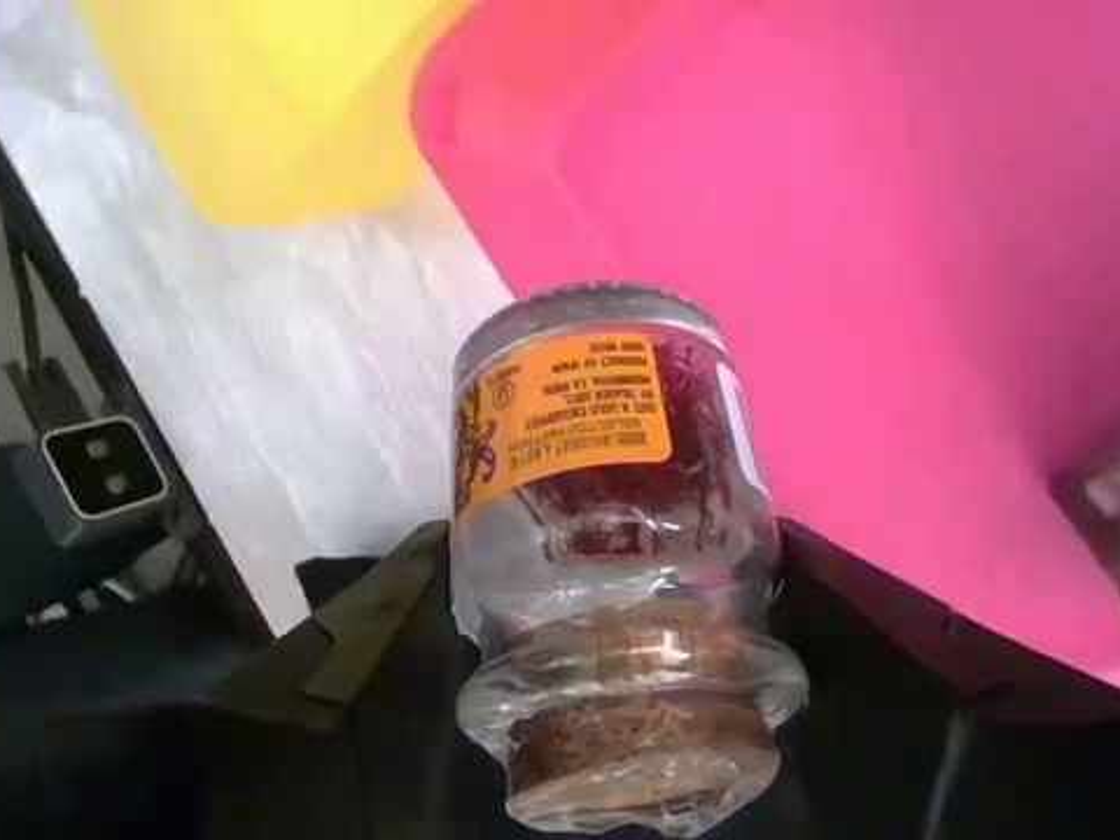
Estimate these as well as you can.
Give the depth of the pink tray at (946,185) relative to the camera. 8.2 in
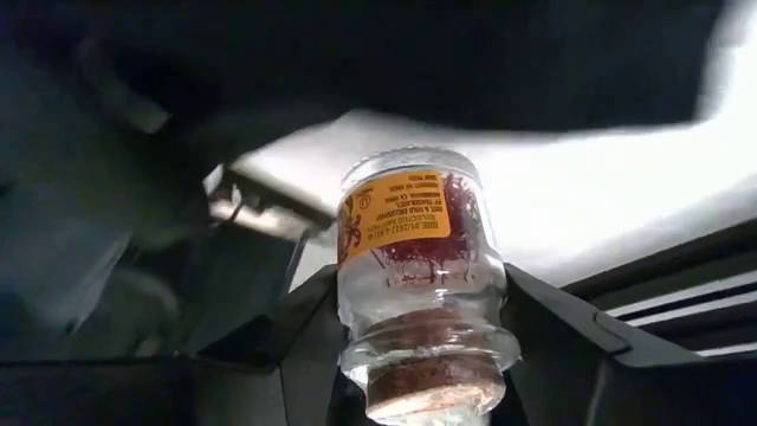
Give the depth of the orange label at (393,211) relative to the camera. 3.5 in
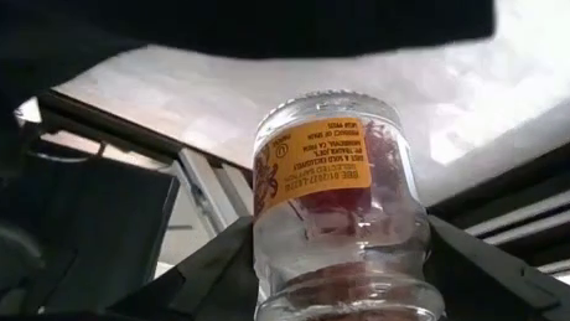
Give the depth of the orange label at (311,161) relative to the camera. 3.5 in
